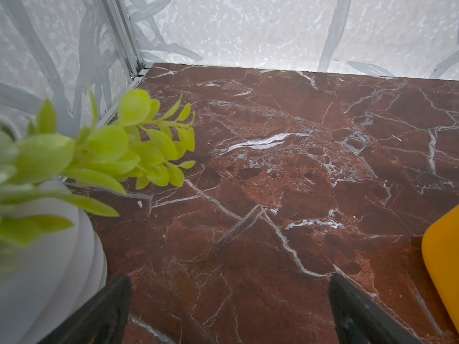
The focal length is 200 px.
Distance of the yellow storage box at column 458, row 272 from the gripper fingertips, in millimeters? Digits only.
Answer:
155
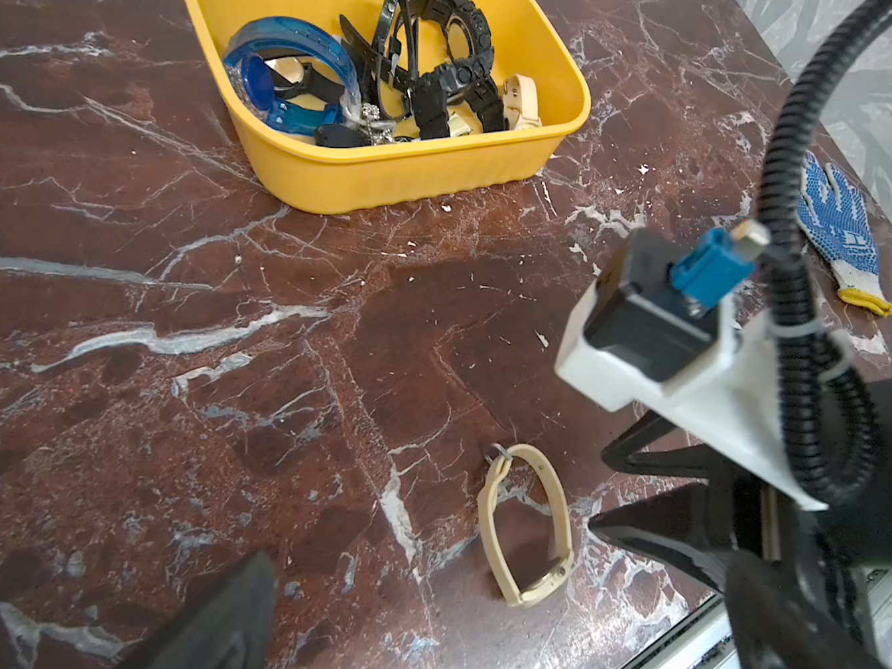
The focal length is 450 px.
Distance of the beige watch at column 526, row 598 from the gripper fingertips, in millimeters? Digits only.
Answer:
137
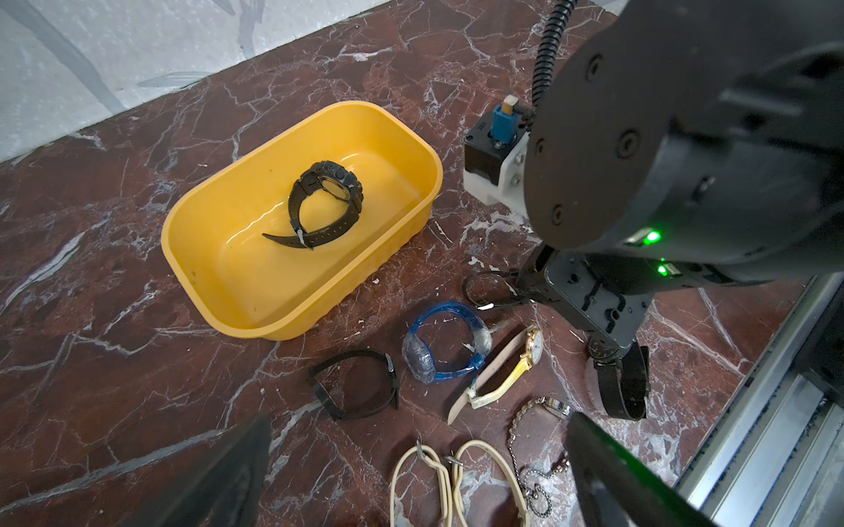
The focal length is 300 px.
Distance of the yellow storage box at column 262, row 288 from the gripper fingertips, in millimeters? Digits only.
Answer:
262
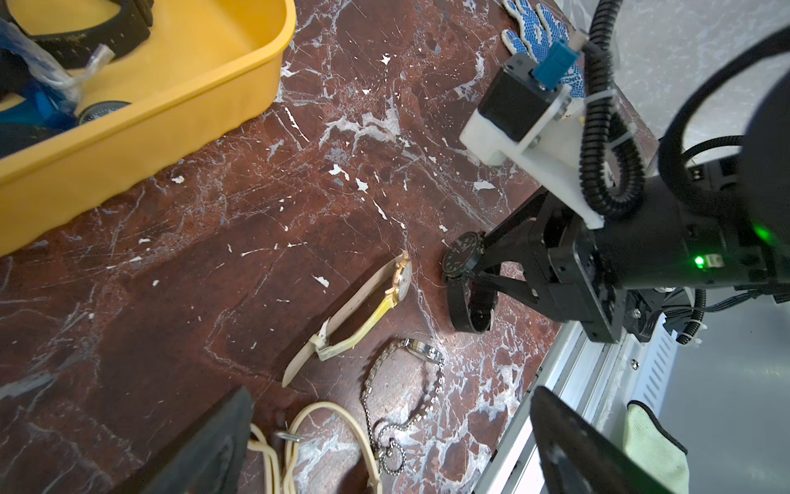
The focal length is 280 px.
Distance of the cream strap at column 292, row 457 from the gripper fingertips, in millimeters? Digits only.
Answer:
96
